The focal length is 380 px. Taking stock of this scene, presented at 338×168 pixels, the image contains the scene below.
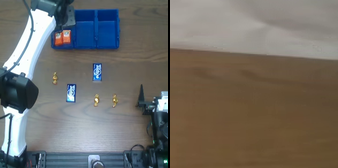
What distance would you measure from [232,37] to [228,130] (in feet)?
0.750

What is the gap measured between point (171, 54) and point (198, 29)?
59 mm

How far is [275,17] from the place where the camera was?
0.631 meters

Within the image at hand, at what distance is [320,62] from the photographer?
2.218 ft

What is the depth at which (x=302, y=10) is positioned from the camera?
0.638m

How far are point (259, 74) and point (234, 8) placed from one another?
0.110m

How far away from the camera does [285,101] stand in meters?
0.533

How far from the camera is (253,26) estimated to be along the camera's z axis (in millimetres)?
629

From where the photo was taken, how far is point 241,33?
0.630 m

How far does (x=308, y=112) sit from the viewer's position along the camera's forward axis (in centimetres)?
52.0

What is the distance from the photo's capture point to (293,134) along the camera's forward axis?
1.525ft

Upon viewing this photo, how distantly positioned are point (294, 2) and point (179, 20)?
0.592 ft

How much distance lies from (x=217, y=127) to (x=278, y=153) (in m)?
0.074

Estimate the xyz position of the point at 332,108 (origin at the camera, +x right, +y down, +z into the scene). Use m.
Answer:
(0.100, 0.033, 0.543)

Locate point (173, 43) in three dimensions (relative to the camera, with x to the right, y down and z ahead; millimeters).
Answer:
(-129, -67, 607)

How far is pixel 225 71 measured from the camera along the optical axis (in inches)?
22.66

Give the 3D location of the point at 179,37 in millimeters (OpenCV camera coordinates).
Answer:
(-119, -76, 605)
